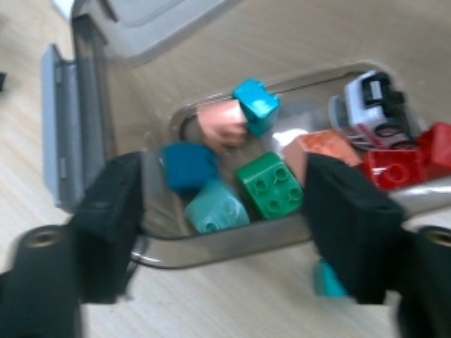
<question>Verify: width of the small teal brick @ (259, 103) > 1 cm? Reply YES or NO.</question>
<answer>YES.</answer>
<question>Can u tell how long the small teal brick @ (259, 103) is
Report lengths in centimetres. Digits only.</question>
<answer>4.0</answer>
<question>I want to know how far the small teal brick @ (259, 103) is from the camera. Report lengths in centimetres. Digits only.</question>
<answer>23.9</answer>
